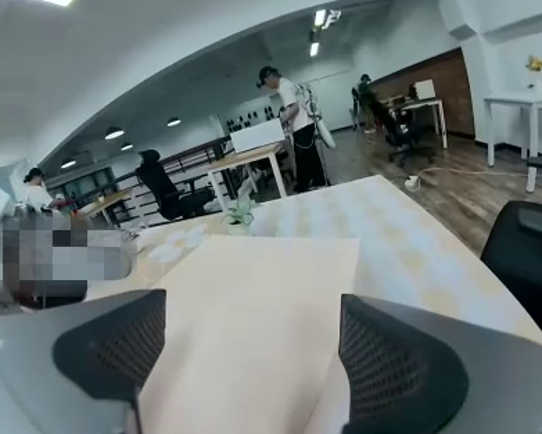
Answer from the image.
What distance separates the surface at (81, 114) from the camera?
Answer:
The range from the camera to the surface at (81, 114) is 2.4 m.
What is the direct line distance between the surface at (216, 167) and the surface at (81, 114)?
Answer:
The real-world distance between the surface at (216, 167) and the surface at (81, 114) is approximately 2.8 m.
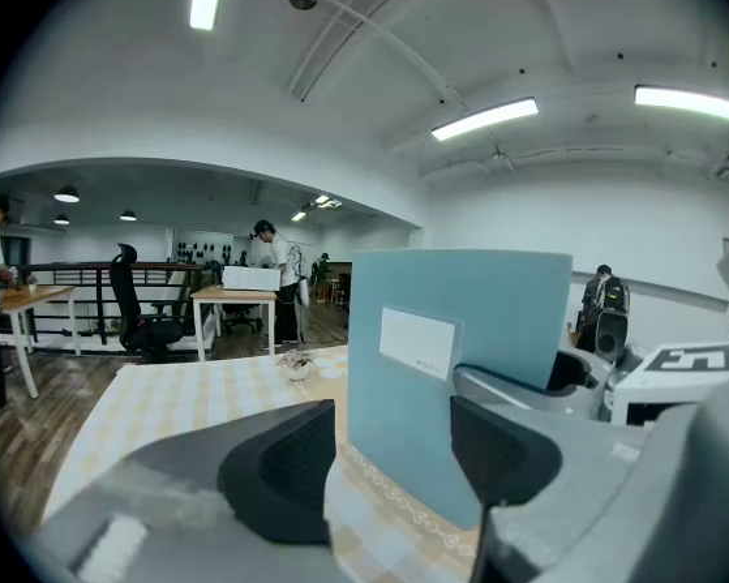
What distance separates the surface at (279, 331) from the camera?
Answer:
The range from the camera to the surface at (279, 331) is 2.5 m.
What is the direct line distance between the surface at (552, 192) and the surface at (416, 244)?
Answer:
The real-world distance between the surface at (552, 192) and the surface at (416, 244) is approximately 2.4 m.
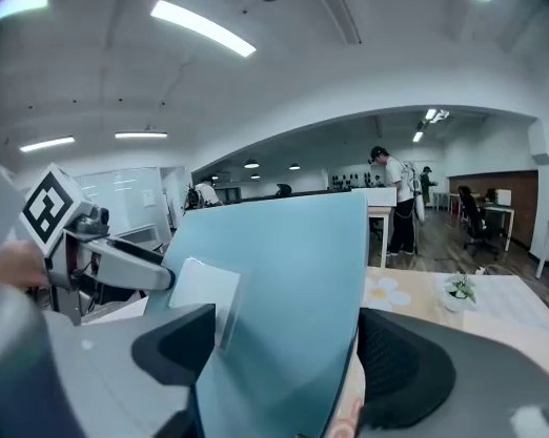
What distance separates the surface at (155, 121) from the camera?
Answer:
The range from the camera to the surface at (155, 121) is 3.5 m.
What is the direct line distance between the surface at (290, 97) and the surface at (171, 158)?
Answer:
The real-world distance between the surface at (290, 97) and the surface at (171, 158) is approximately 3.9 m.
